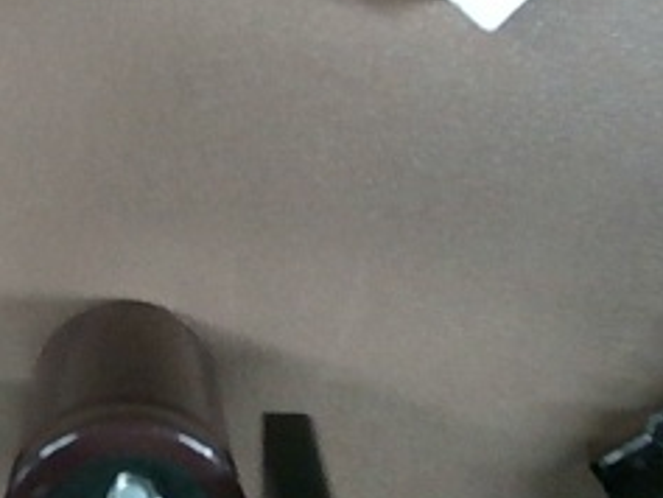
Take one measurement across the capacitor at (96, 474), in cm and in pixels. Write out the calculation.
Real size ~ 2.5 cm
Endpoints: (12, 474), (236, 474)
Apparent size = 236 - 12 = 224 px
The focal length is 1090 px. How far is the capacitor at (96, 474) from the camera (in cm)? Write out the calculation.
Distance = focal length * real size / apparent size = 1090 * 2.5 / 224 = 12.2 cm
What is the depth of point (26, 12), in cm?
16.1
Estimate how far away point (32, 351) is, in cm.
16.8
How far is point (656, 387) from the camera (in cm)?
17.4
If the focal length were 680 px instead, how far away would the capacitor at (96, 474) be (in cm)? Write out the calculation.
Distance = focal length * real size / apparent size = 680 * 2.5 / 224 = 7.6 cm
